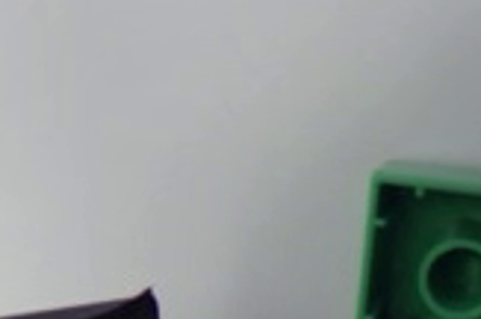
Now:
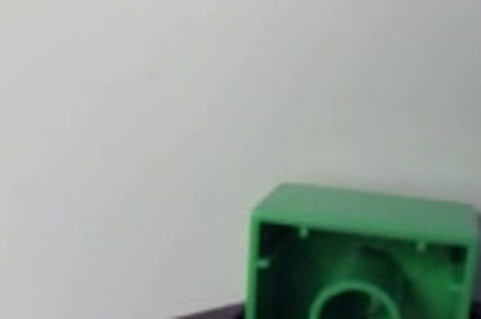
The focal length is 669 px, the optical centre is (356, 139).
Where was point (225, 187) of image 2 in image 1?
[326, 163]
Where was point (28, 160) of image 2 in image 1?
[130, 125]
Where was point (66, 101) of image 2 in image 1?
[175, 70]
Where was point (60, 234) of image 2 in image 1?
[156, 198]
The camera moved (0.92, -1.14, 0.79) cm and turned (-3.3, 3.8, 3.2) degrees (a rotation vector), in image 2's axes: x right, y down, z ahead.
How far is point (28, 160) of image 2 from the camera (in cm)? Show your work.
In image 1: (130, 125)
Lens distortion: too large to triangulate
Depth ≈ 11.9 cm
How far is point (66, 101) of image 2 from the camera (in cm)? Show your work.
In image 1: (175, 70)
Lens distortion: too large to triangulate
Depth ≈ 11.6 cm
